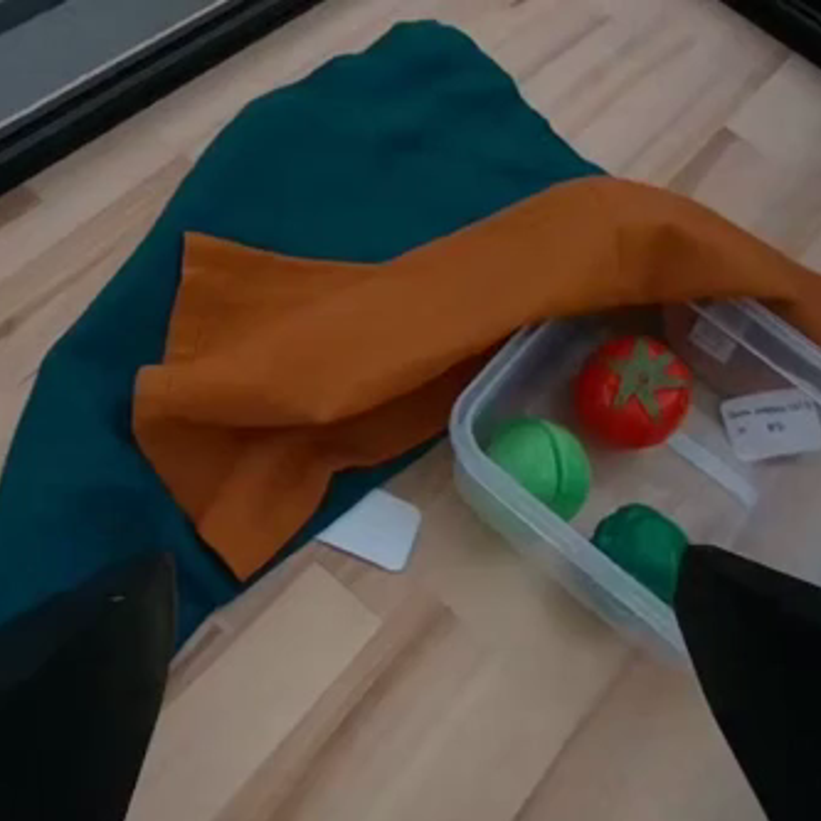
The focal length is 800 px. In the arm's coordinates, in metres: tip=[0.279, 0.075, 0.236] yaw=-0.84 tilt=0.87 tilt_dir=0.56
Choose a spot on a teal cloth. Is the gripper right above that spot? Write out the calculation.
Teal cloth: pixel (277, 223)
Going straight down, the gripper lands at: (260, 790)
Error right in the picture ~ -0.011 m, after correcting for the viewing angle (in raw pixels, the point is right of the landing spot)
Error up in the picture ~ 0.280 m
Picture right, in the arm's axes = (cos(yaw), sin(yaw)) = (cos(-0.84), sin(-0.84)) = (0.667, -0.745)
Picture up, in the arm's axes = (-sin(yaw), cos(yaw)) = (0.745, 0.667)
Move = error right * picture right + error up * picture up = -0.011 * (0.667, -0.745) + 0.280 * (0.745, 0.667) = (0.201, 0.195) m
Target = tip + move = (0.279, 0.075) + (0.201, 0.195) = (0.480, 0.270) m
Length of the move = sqrt(0.201**2 + 0.195**2) = 0.280 m
Lined up (within 0.02 m)? 0.280 >= 0.02, so no
